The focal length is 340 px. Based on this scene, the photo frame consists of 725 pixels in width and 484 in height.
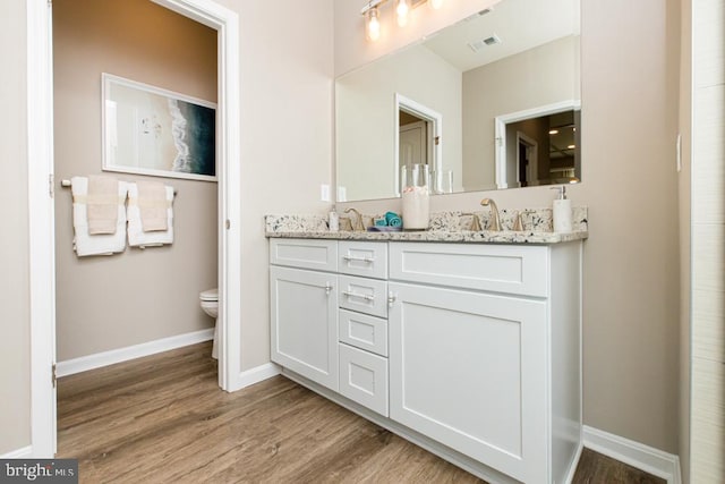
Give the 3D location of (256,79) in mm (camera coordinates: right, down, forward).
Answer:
(-631, -964, 2029)

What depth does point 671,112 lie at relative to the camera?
122 cm

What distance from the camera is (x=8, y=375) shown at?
1.28 metres

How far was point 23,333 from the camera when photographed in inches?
51.4

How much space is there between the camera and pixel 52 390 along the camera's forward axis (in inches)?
54.3

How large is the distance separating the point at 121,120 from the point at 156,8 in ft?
3.09

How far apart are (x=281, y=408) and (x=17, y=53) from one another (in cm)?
186

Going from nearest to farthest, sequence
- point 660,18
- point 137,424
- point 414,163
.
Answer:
point 660,18, point 137,424, point 414,163

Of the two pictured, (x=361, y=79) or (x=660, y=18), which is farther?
(x=361, y=79)

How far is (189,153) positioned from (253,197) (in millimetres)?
1106

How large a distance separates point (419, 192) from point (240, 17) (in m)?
1.44

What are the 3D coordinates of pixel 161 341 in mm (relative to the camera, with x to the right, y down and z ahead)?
(-1513, 750, 2564)

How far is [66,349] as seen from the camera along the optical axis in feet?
7.07

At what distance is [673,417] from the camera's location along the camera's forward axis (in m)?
1.23

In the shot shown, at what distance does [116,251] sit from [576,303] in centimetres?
270

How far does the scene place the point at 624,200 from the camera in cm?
131

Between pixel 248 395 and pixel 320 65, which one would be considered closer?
pixel 248 395

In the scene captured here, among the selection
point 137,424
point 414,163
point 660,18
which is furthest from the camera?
point 414,163

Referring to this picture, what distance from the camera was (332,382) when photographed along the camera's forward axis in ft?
5.59

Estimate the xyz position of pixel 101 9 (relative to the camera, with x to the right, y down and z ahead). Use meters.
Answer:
(-1.78, -1.58, 2.32)

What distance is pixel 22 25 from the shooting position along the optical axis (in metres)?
1.30

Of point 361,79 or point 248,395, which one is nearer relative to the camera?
point 248,395

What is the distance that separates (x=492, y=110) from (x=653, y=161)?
0.72 m
